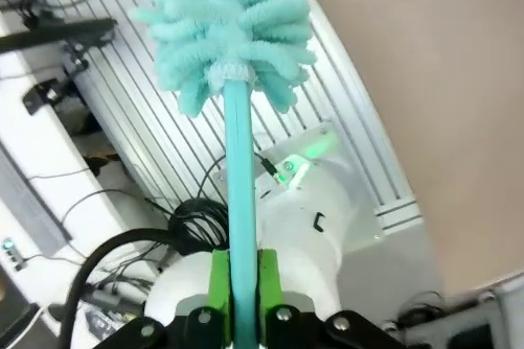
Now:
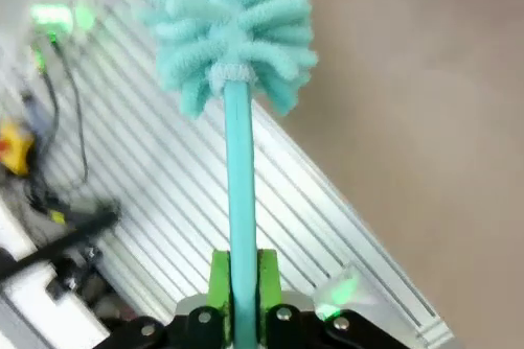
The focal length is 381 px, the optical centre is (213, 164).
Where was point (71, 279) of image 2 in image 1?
[51, 91]
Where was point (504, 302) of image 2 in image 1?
[472, 183]
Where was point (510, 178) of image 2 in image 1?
[500, 60]
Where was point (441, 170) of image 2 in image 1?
[437, 31]
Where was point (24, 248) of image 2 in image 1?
[11, 60]
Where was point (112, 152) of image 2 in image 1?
out of view
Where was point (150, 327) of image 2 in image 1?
on the gripper
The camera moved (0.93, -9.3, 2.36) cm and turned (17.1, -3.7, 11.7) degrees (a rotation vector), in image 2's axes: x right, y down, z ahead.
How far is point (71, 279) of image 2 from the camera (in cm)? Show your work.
Match in image 1: (51, 91)
Lens distortion: too large to triangulate
Depth by eye ≈ 71.3 cm
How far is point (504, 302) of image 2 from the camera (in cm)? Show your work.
Match in image 1: (472, 183)
Lens distortion: too large to triangulate
Depth by eye ≈ 32.8 cm
